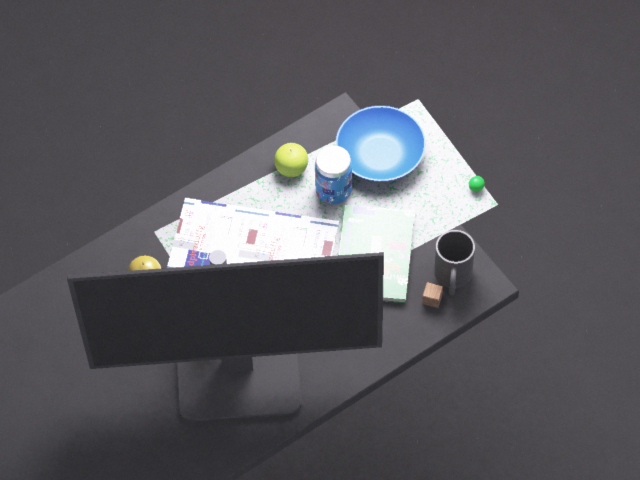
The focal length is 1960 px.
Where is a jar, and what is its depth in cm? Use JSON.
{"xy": [333, 175], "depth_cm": 362.9}
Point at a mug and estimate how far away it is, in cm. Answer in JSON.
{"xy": [454, 259], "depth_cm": 364.6}
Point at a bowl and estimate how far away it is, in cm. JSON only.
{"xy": [382, 142], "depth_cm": 378.3}
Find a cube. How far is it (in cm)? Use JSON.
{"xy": [432, 295], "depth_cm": 357.7}
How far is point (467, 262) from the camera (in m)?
3.55
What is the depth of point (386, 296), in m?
3.59
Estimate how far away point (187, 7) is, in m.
4.98
